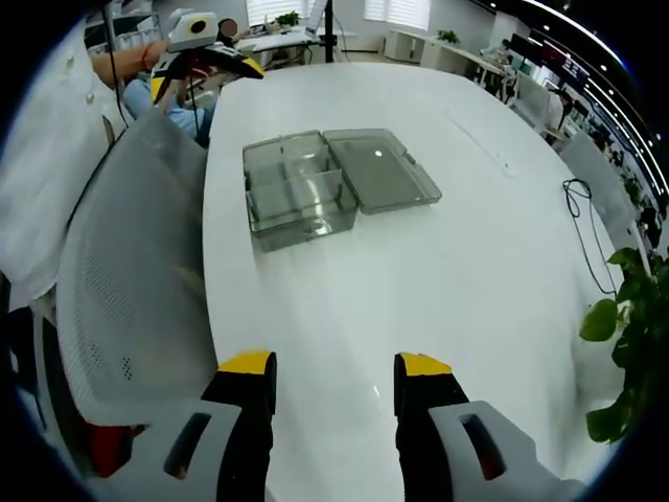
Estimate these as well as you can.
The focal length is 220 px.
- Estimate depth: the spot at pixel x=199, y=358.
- 184 mm
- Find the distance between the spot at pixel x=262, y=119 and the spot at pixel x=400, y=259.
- 403 mm
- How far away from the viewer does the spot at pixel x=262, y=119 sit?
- 392 mm
